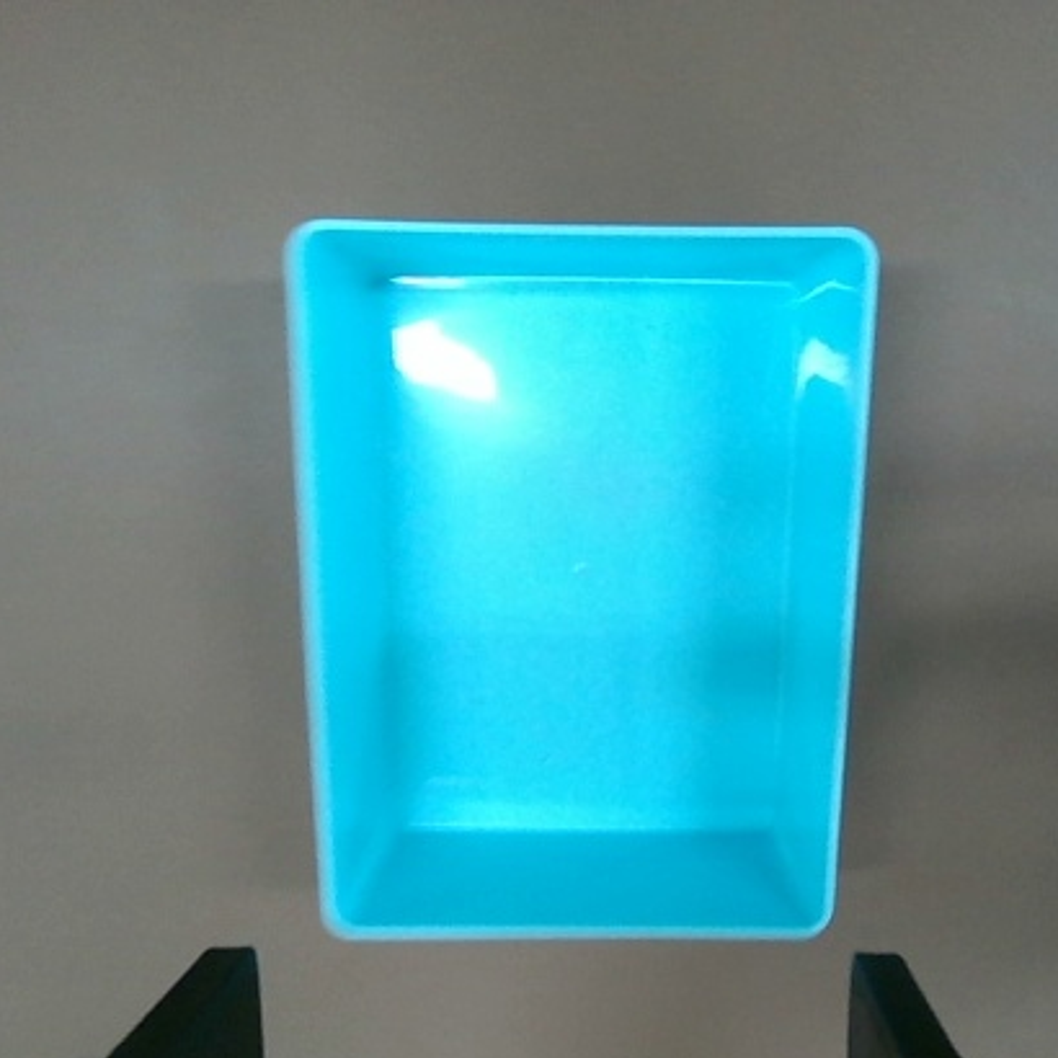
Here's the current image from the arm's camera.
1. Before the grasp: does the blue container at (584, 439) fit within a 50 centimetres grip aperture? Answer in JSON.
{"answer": true}
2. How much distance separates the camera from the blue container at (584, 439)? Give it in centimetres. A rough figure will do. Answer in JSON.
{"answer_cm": 52}
